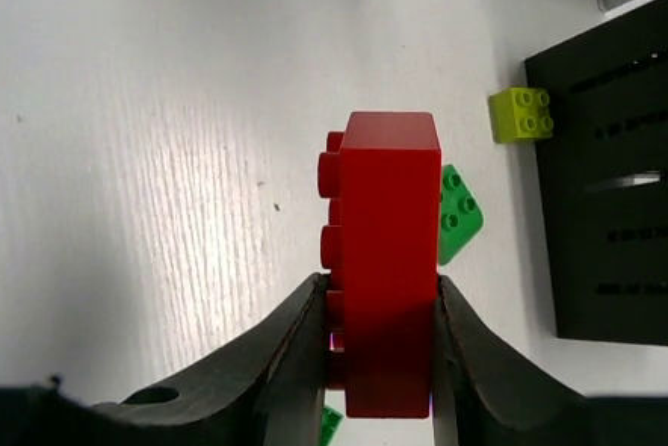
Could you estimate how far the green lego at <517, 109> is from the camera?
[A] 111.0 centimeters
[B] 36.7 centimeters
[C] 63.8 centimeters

B

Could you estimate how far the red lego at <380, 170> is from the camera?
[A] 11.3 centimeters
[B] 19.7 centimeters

A

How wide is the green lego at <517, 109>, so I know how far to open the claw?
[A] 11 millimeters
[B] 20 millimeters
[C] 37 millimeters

C

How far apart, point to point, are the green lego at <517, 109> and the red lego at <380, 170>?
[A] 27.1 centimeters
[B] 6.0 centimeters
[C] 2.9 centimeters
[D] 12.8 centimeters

A

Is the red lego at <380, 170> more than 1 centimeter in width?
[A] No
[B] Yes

B

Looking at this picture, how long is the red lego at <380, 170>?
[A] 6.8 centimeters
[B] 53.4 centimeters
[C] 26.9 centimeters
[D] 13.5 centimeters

A

